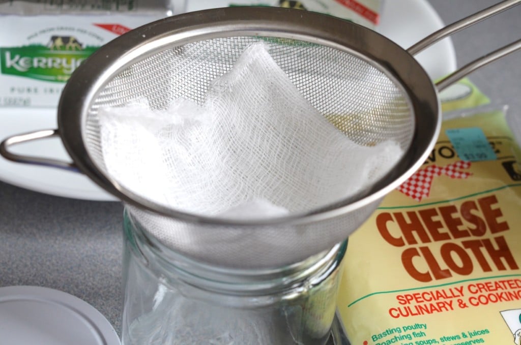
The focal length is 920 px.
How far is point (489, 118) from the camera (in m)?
0.45
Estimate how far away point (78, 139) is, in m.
0.30
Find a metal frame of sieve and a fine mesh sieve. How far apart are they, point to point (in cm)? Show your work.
Metal frame of sieve: pixel (251, 26), depth ≈ 35.5 cm
Fine mesh sieve: pixel (311, 76), depth ≈ 37.4 cm
Difference in the image plane ≈ 3.0 cm
Depth difference = 37.4 - 35.5 = 1.9 cm
Total distance = sqrt(difference in the image plane^2 + depth difference^2) = sqrt(3.0^2 + 1.9^2) = 3.6 cm
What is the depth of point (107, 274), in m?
0.40
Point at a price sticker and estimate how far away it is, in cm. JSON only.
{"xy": [471, 144], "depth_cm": 43.8}
